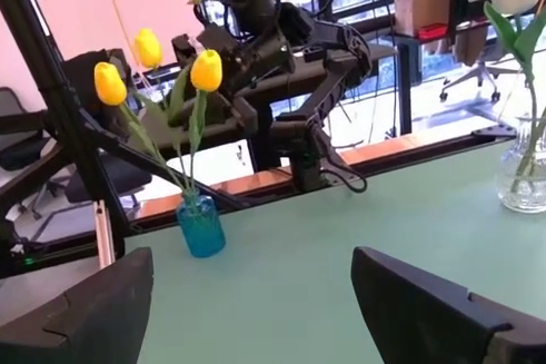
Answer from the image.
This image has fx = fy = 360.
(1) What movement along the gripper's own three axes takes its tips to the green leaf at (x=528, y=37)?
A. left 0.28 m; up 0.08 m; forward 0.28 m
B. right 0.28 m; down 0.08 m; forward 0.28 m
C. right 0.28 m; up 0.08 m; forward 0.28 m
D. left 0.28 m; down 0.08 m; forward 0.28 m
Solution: C.
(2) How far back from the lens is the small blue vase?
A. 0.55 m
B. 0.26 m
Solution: A.
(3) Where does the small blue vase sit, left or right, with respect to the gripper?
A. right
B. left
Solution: B.
